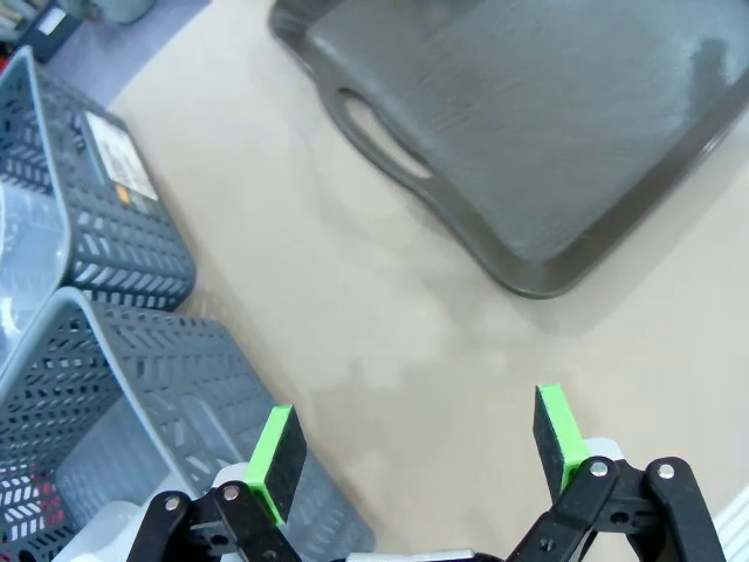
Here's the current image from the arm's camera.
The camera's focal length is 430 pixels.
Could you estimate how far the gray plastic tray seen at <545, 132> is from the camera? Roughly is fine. approx. 0.24 meters
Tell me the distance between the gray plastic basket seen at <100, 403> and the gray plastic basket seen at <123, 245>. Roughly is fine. approx. 0.15 meters
